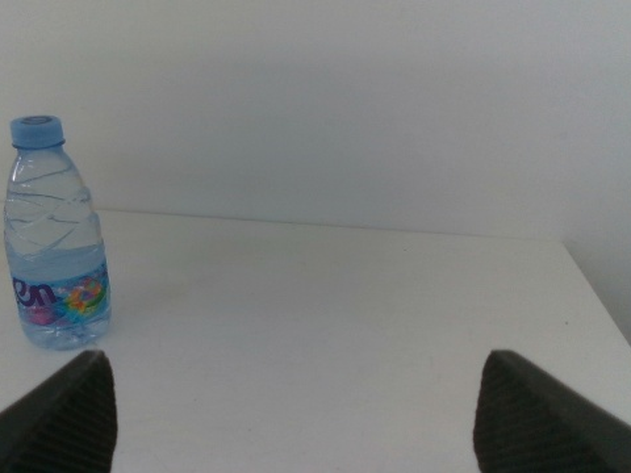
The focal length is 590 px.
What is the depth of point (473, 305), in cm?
51.1
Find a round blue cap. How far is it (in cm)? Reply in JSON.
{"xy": [36, 130], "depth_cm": 38.2}
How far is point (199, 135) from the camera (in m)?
0.632
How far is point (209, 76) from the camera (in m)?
0.602
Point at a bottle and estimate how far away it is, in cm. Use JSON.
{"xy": [50, 218], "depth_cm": 39.7}
